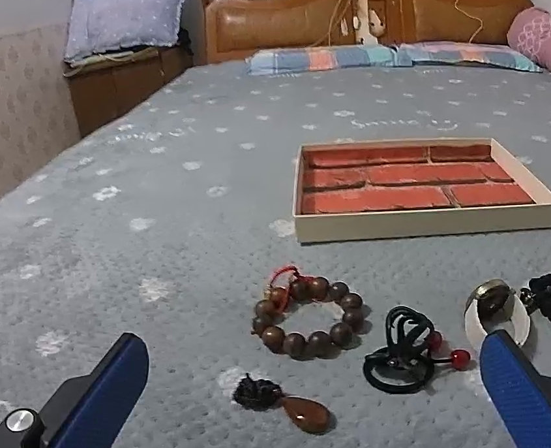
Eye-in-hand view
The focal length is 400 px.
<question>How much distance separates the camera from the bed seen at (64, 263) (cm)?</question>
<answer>46.6</answer>
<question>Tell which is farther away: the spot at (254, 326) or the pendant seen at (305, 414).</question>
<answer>spot at (254, 326)</answer>
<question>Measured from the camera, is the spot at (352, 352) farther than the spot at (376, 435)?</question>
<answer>Yes</answer>
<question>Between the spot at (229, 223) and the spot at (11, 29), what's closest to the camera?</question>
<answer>spot at (229, 223)</answer>
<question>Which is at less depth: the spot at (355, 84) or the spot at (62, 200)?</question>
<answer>spot at (62, 200)</answer>
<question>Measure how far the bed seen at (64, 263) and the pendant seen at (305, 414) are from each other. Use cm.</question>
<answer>36.6</answer>
